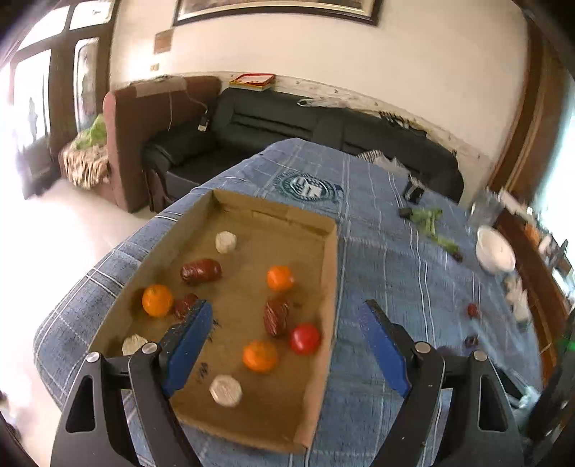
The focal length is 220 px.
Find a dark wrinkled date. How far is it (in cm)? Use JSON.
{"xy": [206, 269], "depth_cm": 23.1}
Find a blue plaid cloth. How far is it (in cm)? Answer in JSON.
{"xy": [388, 263], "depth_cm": 33.2}
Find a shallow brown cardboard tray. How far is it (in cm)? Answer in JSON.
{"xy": [276, 415], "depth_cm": 15.2}
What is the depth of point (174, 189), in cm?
116.9
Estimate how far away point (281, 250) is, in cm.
30.8
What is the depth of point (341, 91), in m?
1.255
